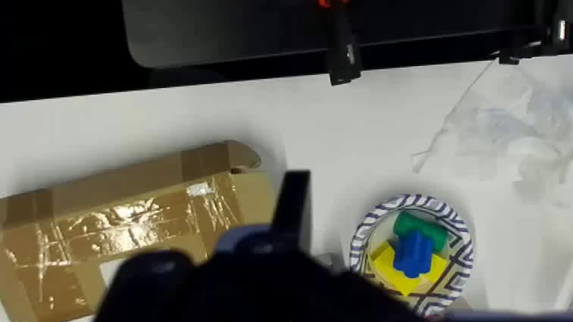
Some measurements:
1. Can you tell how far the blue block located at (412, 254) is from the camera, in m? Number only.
0.649
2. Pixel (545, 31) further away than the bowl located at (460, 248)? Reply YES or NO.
NO.
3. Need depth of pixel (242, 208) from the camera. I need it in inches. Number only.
25.1
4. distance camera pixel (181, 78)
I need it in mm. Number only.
739
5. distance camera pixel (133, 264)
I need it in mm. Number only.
112
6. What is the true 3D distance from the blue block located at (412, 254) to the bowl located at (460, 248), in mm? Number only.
70
